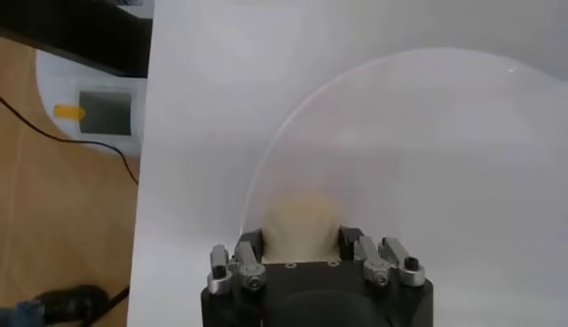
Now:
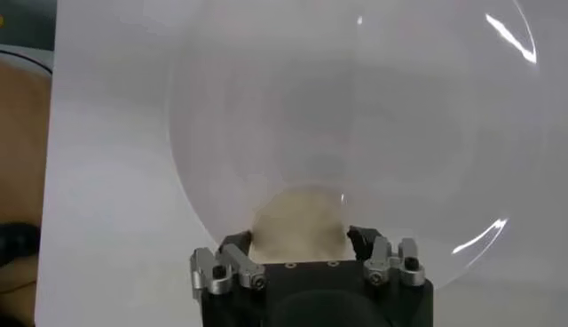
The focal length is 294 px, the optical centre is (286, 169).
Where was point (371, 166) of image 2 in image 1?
[445, 296]
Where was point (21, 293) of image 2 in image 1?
out of view
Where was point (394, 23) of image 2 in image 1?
[457, 148]
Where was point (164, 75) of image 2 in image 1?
[233, 209]
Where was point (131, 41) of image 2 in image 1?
[203, 180]
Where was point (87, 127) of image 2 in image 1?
[164, 261]
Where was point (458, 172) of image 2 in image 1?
[549, 302]
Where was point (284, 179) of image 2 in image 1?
hidden
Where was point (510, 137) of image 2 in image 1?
out of view
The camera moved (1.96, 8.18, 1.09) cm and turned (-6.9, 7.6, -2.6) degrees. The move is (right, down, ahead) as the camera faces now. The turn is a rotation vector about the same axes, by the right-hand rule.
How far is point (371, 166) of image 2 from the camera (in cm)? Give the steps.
Match in image 1: (445, 296)
Lens distortion: small
Without the rotation = (445, 296) rotated by (6.9, -7.6, 2.6) degrees = (388, 255)
Shift in y = 255 − 166 = 89 px
Pixels from centre = 255 − 169 = 86 px
Depth = (focal length × move down − pixels from centre × move ahead) ÷ shift = (294 × 8.18 − 86 × 1.09) ÷ 89 = (2404.92 − 93.74) ÷ 89 = 2311.18 ÷ 89 = 26.0 cm
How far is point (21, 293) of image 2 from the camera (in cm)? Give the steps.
Match in image 1: out of view, so can't triangulate
Estimated depth ≈ 91.8 cm
